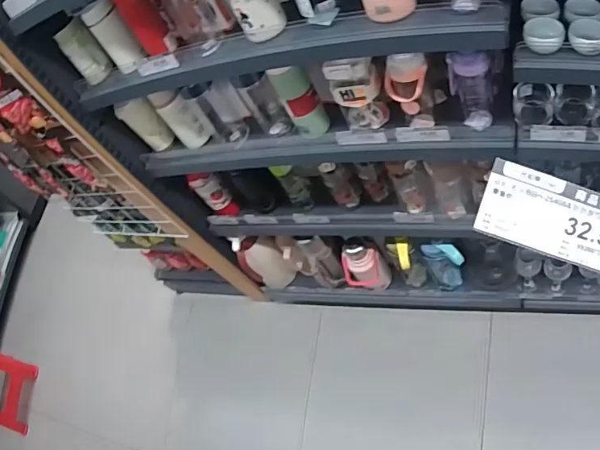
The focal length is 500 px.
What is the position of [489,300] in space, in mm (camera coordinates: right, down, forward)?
(598, 240, 1469)

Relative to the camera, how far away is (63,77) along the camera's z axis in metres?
0.97

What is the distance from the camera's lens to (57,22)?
0.91 m

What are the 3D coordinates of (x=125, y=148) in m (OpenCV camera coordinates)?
(-0.448, -0.191, 1.177)

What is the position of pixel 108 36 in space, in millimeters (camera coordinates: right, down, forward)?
(-407, -372, 892)

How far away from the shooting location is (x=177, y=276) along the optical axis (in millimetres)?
2012

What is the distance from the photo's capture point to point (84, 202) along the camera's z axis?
4.775 ft

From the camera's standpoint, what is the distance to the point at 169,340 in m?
2.05

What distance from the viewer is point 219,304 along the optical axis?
1974 mm

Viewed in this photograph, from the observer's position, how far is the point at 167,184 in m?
1.34

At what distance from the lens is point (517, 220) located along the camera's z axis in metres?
0.23

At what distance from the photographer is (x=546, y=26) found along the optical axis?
0.65 metres
